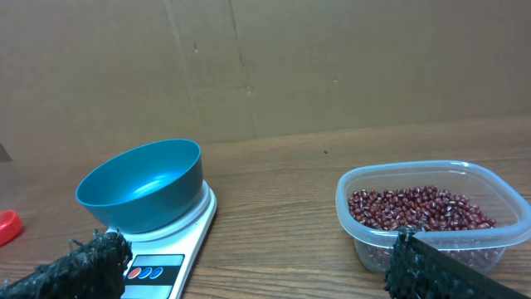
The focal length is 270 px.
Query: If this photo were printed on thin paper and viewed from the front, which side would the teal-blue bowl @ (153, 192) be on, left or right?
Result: left
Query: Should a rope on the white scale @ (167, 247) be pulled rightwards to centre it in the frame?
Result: yes
